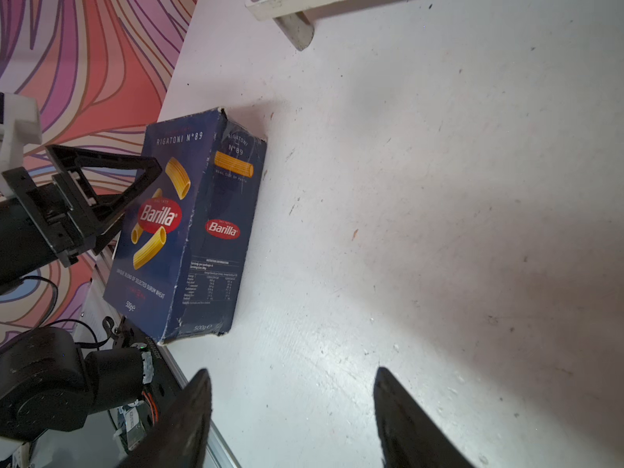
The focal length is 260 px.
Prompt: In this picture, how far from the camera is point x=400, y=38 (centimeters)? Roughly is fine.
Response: about 22 cm

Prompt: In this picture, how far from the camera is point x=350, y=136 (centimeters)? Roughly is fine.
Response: about 23 cm

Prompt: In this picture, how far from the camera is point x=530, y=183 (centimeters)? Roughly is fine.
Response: about 16 cm

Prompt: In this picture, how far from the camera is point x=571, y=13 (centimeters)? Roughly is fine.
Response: about 16 cm

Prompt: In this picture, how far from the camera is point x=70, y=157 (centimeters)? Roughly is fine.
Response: about 18 cm

